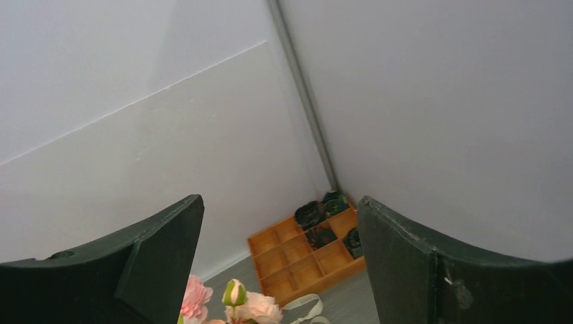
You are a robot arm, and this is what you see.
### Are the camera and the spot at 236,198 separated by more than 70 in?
no

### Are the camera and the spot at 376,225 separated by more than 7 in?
no

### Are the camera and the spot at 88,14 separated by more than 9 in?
yes

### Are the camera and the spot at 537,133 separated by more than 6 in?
yes

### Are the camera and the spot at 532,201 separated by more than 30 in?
no

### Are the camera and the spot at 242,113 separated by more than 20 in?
yes

